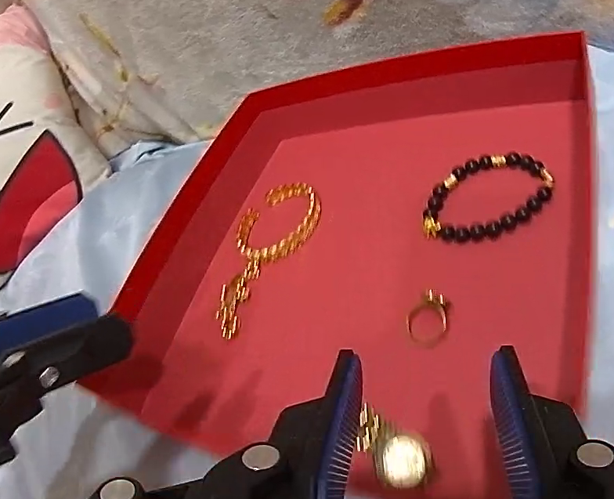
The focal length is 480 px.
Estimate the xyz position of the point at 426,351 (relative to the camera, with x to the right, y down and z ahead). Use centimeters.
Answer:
(5.1, 4.5, 20.4)

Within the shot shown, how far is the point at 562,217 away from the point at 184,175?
1.138ft

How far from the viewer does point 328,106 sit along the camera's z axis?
1.098 ft

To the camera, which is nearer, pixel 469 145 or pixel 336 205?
pixel 469 145

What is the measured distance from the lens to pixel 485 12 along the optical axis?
0.952ft

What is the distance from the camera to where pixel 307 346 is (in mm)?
240

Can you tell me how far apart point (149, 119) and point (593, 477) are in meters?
0.579

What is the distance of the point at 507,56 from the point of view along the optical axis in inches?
9.66

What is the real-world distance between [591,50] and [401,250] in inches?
7.48

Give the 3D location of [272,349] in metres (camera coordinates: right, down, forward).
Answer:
(-0.019, 0.052, 0.252)

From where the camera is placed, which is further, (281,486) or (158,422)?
(158,422)

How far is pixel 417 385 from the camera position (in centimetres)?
19.6

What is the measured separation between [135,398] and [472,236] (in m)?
0.212

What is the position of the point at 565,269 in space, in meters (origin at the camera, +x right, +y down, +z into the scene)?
(0.112, 0.009, 0.190)

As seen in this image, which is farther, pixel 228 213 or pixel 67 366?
pixel 228 213

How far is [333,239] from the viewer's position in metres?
0.279

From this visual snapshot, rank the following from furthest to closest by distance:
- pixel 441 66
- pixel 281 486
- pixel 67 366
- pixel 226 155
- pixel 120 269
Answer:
pixel 120 269 > pixel 226 155 > pixel 441 66 > pixel 67 366 > pixel 281 486

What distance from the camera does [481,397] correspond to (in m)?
0.177

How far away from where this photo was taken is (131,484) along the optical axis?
76mm

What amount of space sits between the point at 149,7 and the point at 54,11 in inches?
6.64

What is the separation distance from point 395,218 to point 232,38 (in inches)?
9.99

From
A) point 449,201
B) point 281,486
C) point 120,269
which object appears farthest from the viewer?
point 120,269

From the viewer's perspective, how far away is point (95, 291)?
38.5 cm
